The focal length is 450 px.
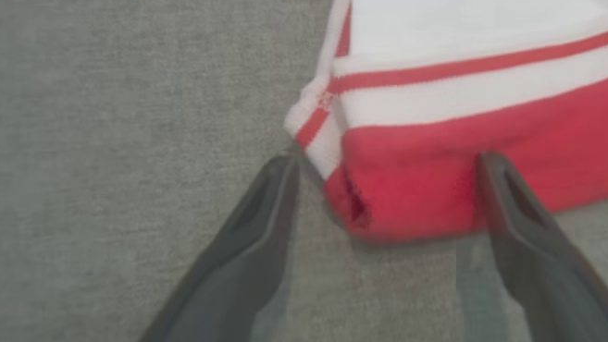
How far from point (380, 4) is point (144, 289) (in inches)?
3.39

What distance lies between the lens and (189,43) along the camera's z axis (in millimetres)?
124

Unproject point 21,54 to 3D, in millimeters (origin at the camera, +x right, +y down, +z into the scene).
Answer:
(-69, -29, 124)

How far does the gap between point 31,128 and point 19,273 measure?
0.033 metres

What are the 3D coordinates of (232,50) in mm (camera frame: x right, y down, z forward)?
(-18, -32, 123)

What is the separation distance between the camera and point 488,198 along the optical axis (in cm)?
9.0

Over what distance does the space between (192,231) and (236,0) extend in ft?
0.206

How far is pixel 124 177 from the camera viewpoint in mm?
115

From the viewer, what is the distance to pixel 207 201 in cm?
11.3

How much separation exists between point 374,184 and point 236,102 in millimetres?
41

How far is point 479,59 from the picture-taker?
0.346 ft

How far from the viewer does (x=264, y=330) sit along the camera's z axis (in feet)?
0.351

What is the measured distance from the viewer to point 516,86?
104 millimetres

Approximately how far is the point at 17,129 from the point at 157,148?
0.032 metres

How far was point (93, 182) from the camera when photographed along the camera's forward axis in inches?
4.52

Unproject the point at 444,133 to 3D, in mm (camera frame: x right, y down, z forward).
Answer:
(33, -9, 103)

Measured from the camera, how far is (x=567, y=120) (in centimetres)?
10.5

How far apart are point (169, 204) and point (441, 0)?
3.29 inches
